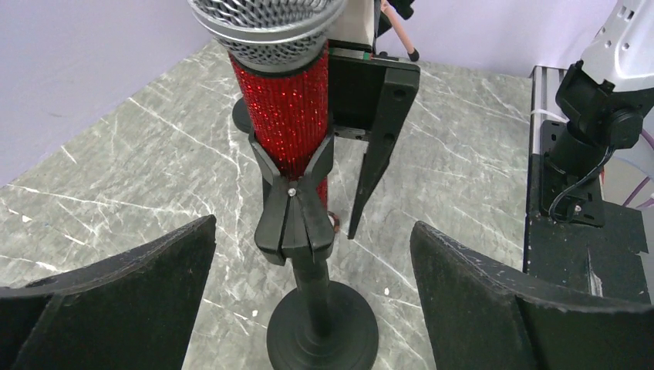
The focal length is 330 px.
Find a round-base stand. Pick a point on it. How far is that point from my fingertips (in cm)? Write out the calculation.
Where the fingertips would meet: pixel (312, 226), depth ≈ 14.9 cm
Round-base stand: pixel (344, 350), depth ≈ 30.7 cm
Ahead = object depth - fingertip depth = 30.7 - 14.9 = 15.8 cm
Right of the fingertips ≈ 2.3 cm
Down from the fingertips ≈ 13.4 cm
Distance = √(ahead² + right² + down²) = √(15.8² + 2.3² + 13.4²) = 20.8 cm
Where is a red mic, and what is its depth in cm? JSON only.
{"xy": [271, 32], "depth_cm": 11.7}
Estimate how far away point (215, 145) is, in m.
0.535
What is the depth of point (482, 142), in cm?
51.6
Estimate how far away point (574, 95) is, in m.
0.382
